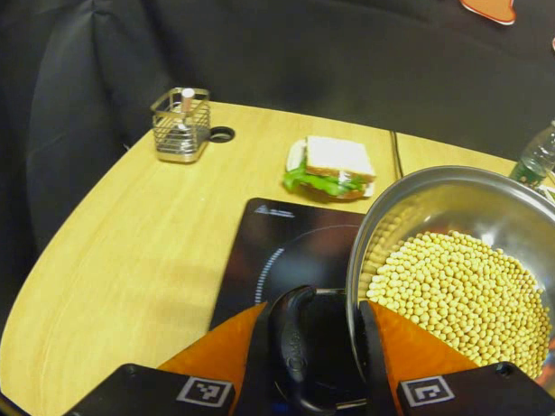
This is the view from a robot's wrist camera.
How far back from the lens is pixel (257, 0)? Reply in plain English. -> The camera sees pixel (257, 0) at a depth of 472 millimeters.
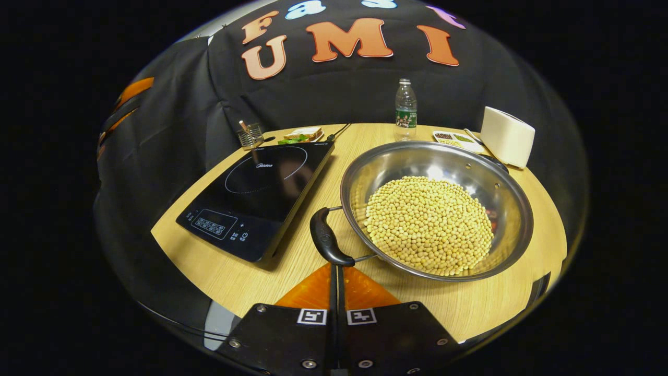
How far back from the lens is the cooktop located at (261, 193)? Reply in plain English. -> The camera sees the cooktop located at (261, 193) at a depth of 254 millimeters.
